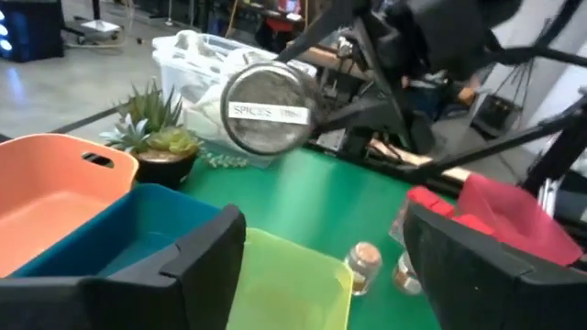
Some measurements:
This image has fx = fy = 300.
[request] To push the orange bin seen at (58,188) off the nearer of the photo's left and right edges, which side of it do I poke, left or right?
1: left
2: right
[reply] 2
[request] If this photo were placed immediately to the right of another photo, would the blue bin seen at (156,214) be closer to the join than to this photo's outer edge?
1: no
2: yes
[reply] 2
[request] To turn away from the orange bin seen at (58,188), should the wrist camera pan left or right?
1: right
2: left
[reply] 1
